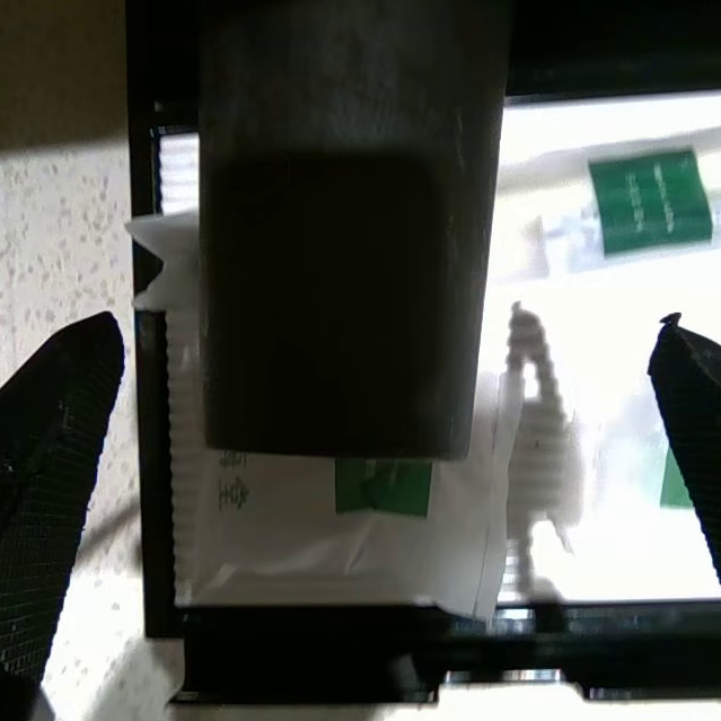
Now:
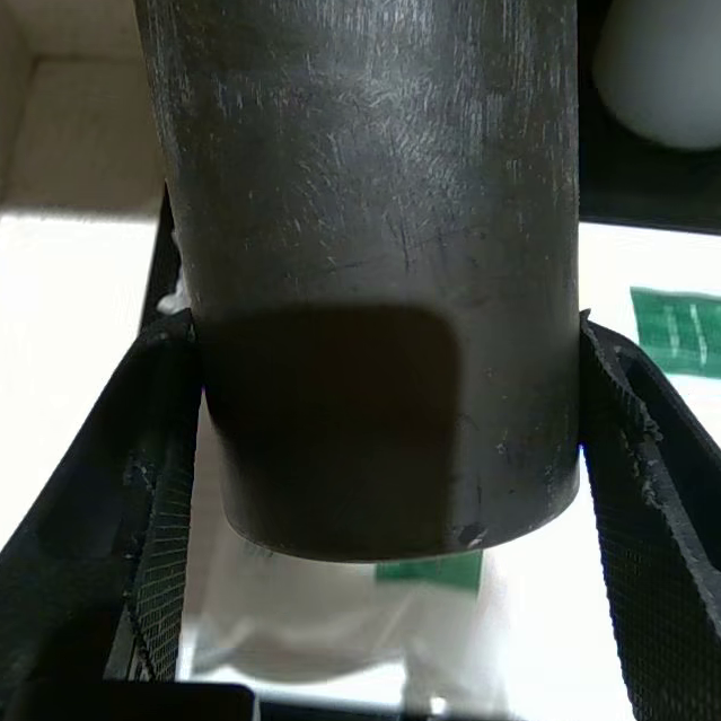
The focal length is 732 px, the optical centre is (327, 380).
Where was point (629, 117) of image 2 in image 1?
out of view
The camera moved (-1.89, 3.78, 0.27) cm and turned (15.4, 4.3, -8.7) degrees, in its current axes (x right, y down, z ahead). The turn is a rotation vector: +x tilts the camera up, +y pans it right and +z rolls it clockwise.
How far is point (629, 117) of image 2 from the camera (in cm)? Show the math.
Same point in image 1: out of view, so can't triangulate
Estimated depth ≈ 23.9 cm
